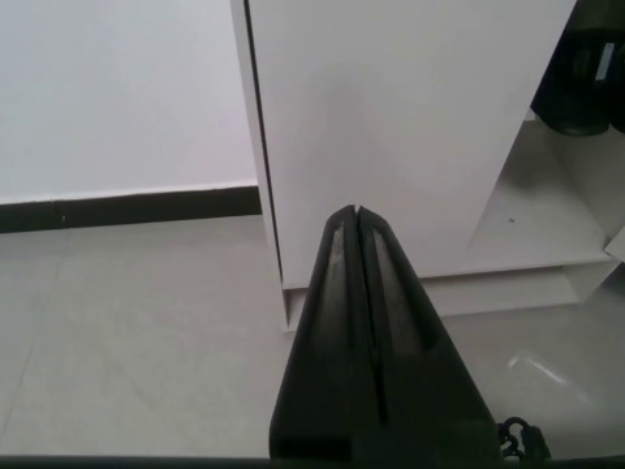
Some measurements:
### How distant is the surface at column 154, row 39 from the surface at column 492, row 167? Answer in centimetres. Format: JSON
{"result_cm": 48.5}

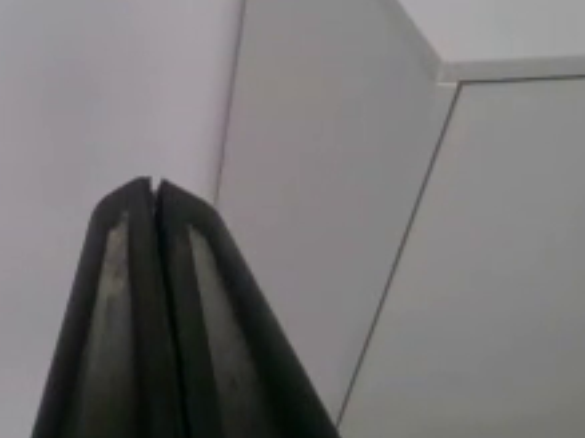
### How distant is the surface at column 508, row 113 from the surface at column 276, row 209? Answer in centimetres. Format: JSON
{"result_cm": 24.3}

